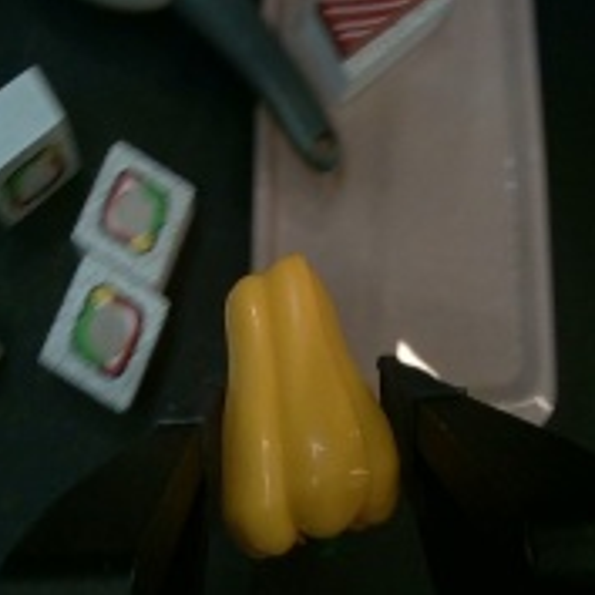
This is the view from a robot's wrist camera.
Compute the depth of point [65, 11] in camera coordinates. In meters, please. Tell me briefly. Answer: Close to 0.249 meters.
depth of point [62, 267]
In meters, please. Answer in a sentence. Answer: Its depth is about 0.228 meters.
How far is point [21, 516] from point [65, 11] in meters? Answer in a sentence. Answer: That's roughly 0.172 meters.
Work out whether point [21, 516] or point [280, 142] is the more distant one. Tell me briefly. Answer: Point [280, 142], by depth.
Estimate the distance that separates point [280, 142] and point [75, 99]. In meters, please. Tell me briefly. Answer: Best guess: 0.096 meters.
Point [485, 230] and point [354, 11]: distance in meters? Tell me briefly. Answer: 0.105 meters or so.
